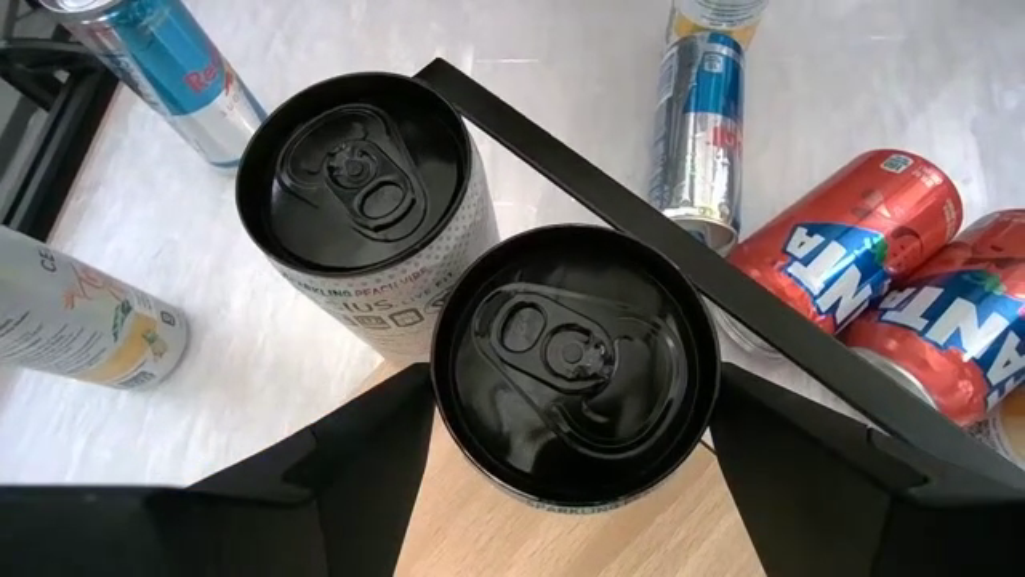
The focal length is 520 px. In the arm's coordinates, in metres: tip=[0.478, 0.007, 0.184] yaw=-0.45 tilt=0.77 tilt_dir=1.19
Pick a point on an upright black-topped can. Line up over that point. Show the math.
Upright black-topped can: at (572, 367)
Spot straight below the gripper: (565, 384)
Offset right in the image ≈ 0.001 m
Offset up in the image ≈ 0.000 m
Image right, in the arm's axes = (cos(yaw), sin(yaw)) = (cos(-0.45), sin(-0.45)) = (0.900, -0.435)
Image up, in the arm's axes = (-sin(yaw), cos(yaw)) = (0.435, 0.900)
Move = offset right × image right + offset up × image up = 0.001 × (0.900, -0.435) + 0.000 × (0.435, 0.900) = (0.001, 0.000) m
New position = tip + move = (0.478, 0.007) + (0.001, 0.000) = (0.479, 0.007) m
Length of the move = √(0.001² + 0.000²) = 0.001 m
Lined up to begin with (within 0.02 m)? 0.001 < 0.02, so yes
